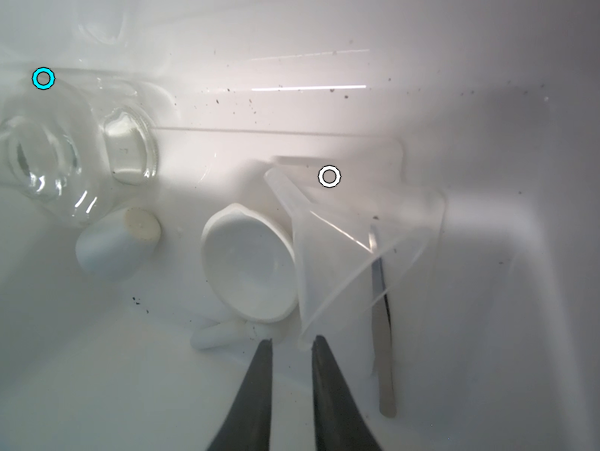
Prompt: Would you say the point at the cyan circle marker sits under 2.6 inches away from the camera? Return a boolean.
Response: False

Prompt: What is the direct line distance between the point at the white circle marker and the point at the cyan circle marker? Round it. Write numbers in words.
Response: Six inches

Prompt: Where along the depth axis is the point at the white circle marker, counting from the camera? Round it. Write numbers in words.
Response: Five inches

